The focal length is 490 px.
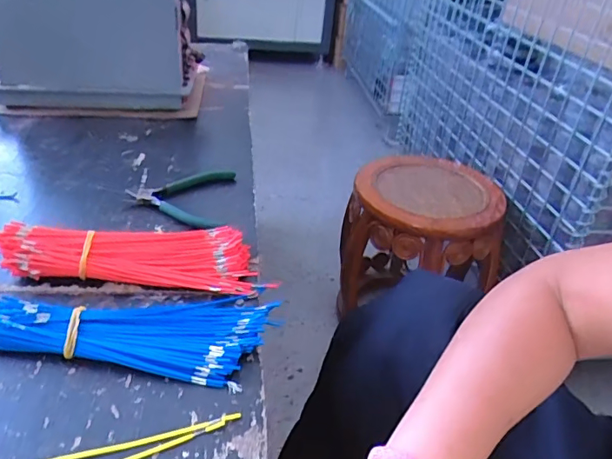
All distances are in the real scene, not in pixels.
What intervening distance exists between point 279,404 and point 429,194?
21.17 inches

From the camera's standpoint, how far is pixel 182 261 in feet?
1.64

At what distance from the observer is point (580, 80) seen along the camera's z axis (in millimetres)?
885

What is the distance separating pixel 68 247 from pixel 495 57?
1035 mm

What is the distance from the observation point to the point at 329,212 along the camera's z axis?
5.154 ft

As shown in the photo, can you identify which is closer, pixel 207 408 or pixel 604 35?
pixel 207 408

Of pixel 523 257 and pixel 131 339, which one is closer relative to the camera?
pixel 131 339

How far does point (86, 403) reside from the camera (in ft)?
1.26

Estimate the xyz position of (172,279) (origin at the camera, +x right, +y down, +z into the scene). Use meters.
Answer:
(-0.133, 0.050, 0.487)

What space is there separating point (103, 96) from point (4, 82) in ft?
0.52

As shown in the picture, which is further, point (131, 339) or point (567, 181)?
point (567, 181)

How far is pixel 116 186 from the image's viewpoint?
654 mm

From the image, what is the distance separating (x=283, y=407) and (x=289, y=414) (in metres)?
0.02

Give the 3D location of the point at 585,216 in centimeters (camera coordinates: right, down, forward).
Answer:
(47.8, -2.3, 87.8)

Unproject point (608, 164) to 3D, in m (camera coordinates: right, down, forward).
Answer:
(0.482, -0.103, 0.818)

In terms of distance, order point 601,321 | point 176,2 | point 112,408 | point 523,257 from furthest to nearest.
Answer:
point 523,257, point 176,2, point 112,408, point 601,321

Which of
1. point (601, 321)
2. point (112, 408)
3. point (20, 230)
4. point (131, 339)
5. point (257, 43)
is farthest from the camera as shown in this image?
point (257, 43)

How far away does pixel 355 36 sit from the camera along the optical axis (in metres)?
2.18

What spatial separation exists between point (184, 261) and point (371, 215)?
56.2 centimetres

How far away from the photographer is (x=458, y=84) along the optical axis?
1249 mm

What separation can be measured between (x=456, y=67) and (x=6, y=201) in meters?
1.07

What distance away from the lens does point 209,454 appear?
35.7 centimetres

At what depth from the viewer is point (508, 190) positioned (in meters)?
1.08
